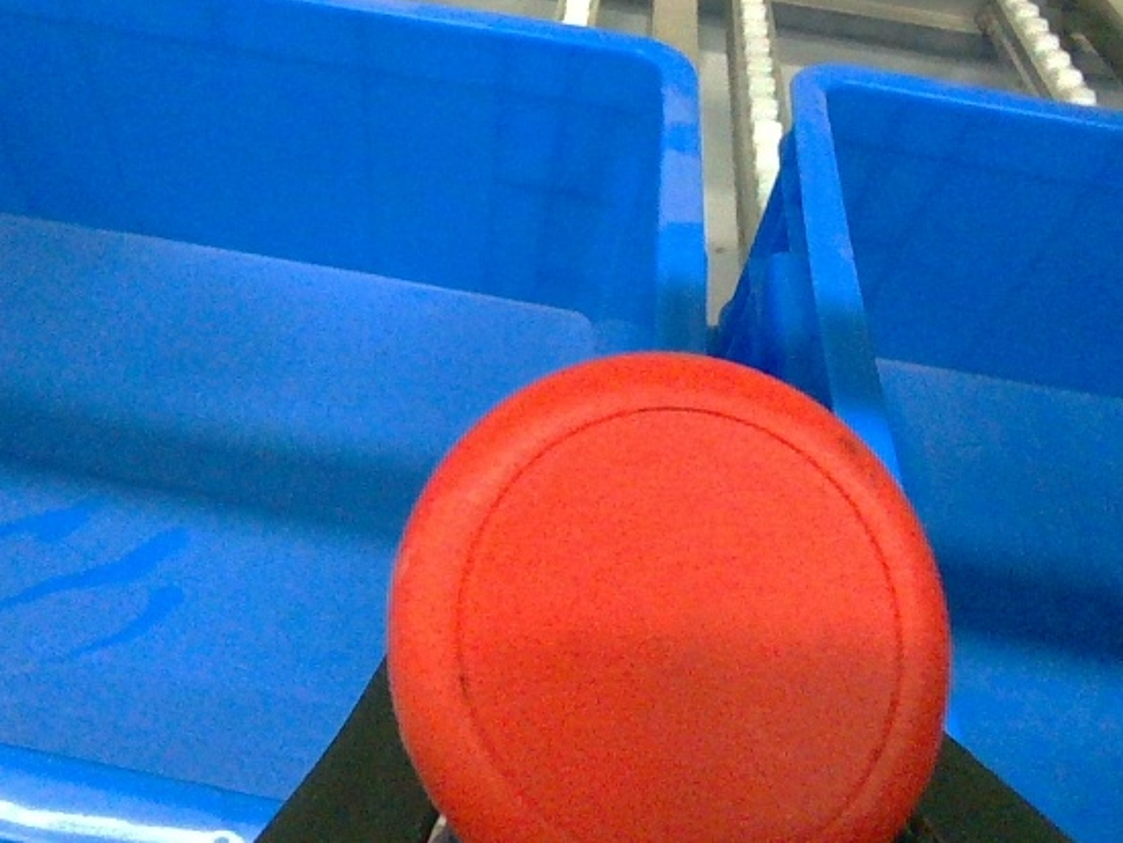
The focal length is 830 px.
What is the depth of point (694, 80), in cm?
32.9
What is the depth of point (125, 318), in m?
0.421
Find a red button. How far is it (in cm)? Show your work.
Pixel: (671, 606)
Endpoints: (389, 597), (944, 597)
Span in pixels = 944 - 389 = 555 px
Actual span: about 4.4 cm
Distance = focal length * actual span / span in pixels = 830 * 4.4 / 555 = 6.6 cm
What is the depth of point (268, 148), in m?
0.399
